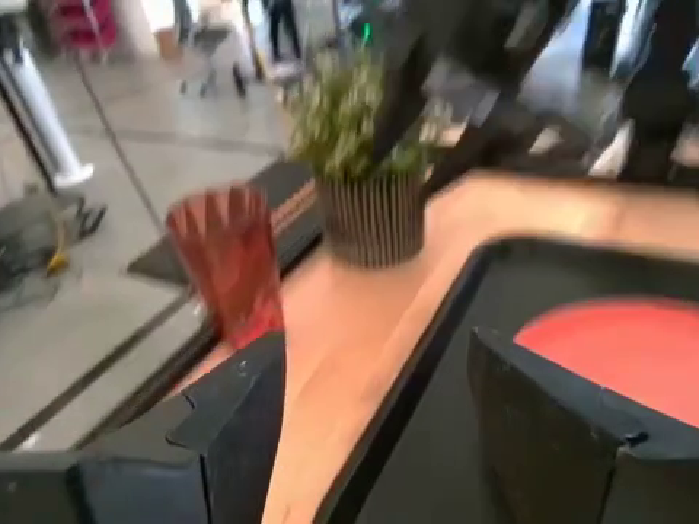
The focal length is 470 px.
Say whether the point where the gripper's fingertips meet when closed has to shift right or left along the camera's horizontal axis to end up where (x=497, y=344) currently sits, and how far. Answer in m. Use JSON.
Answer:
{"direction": "right", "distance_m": 0.021}

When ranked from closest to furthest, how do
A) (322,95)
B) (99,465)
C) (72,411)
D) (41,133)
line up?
(99,465)
(322,95)
(72,411)
(41,133)

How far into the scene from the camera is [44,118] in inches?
115.66

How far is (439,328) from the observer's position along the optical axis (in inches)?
18.37

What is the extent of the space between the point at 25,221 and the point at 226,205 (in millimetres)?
2961

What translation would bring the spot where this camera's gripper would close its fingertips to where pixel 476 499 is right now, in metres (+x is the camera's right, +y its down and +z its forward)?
(0.080, 0.144, 0.214)

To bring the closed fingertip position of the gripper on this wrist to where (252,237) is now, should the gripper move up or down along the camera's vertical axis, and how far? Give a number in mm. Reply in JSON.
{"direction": "up", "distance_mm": 40}

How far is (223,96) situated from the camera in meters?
4.456

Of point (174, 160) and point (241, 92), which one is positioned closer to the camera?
point (174, 160)

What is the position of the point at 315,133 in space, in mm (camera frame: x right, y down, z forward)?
(-35, -132, 483)

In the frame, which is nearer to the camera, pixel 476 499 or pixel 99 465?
pixel 99 465

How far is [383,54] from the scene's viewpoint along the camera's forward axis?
0.316 metres

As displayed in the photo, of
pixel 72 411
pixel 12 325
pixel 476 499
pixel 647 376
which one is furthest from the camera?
pixel 12 325

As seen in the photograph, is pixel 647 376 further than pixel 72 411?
No

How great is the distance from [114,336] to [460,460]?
187.2cm

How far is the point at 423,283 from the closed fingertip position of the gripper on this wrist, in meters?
0.435

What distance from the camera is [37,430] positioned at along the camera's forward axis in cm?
154.8

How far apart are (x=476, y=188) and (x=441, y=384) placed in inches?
14.95

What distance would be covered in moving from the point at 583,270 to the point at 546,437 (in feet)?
1.638

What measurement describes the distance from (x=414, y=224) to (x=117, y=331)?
68.63 inches

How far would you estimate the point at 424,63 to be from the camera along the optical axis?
30.4 cm

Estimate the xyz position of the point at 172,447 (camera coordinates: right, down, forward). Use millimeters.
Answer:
(-21, 22, 55)

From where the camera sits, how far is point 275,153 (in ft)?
10.350

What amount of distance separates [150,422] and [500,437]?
65mm

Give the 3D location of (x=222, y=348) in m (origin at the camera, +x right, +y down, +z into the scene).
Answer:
(-0.129, 0.087, 0.471)

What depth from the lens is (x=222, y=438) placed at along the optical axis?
0.061 meters

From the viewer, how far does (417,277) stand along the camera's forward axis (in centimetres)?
54.7
